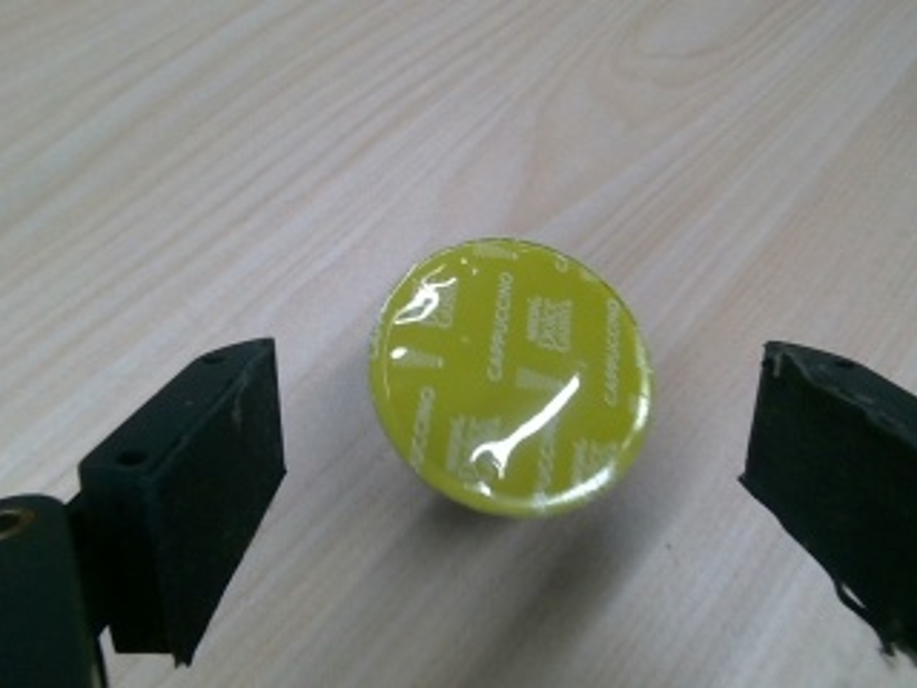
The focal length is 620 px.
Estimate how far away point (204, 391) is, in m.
0.080
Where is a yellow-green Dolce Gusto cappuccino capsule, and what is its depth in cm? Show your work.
Location: (508, 368)
Opposite edges: (371, 376), (649, 376)
Size in pixels = 649 - 371 = 278 px
Actual size ≈ 5.0 cm
Distance = focal length × actual size / size in pixels = 620 × 5.0 / 278 = 11.2 cm
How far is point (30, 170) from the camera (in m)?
0.176
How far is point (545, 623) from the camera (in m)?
0.126
